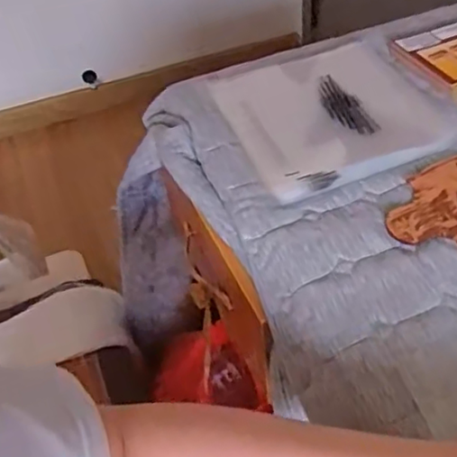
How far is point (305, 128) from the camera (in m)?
0.64
